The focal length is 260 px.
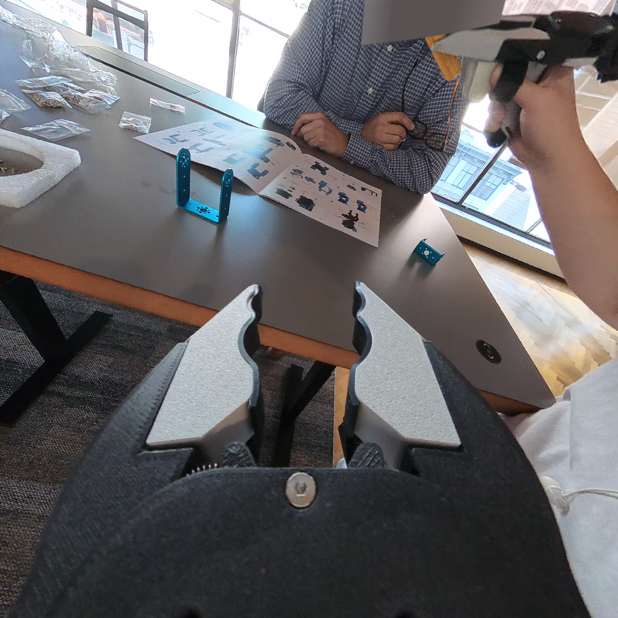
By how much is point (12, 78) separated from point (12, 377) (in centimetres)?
115.9

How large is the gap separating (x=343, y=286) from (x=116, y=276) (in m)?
0.23

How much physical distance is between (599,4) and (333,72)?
3614mm

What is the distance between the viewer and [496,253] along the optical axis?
4.05 m

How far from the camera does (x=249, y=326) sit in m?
0.10

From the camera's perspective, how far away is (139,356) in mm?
1250

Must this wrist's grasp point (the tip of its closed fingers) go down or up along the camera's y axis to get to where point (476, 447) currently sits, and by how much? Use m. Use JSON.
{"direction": "down", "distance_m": 0.047}

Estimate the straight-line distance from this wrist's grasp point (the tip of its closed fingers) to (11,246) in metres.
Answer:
0.25

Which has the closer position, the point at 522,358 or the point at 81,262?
the point at 81,262

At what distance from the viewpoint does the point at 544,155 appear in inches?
12.07

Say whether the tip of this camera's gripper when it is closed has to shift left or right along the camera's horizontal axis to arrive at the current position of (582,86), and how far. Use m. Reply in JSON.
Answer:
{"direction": "right", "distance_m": 2.861}

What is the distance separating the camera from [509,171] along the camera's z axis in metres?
3.40

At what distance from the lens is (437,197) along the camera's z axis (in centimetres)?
366.8

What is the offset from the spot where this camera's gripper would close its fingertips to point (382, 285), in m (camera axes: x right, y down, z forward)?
(0.101, -0.017, 0.200)

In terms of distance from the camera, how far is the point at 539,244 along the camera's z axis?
13.182 feet

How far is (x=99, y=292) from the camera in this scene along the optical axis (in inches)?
9.07

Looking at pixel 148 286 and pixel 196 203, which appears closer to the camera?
pixel 148 286

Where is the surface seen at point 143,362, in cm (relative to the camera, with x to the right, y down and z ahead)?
(-79.1, 25.7, 123.8)

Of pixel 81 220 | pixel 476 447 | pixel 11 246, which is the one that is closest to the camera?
pixel 476 447

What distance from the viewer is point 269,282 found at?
0.28 m

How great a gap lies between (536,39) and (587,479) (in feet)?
1.26

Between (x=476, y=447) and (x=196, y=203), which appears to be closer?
(x=476, y=447)

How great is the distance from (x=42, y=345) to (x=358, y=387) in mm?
1386

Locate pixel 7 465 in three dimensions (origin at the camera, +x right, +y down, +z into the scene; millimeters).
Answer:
(-1016, 528, 874)

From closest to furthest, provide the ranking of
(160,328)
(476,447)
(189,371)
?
(476,447), (189,371), (160,328)

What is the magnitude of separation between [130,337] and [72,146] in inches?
46.81

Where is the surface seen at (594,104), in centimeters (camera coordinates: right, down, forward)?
(306.8, -220.3, 278.8)
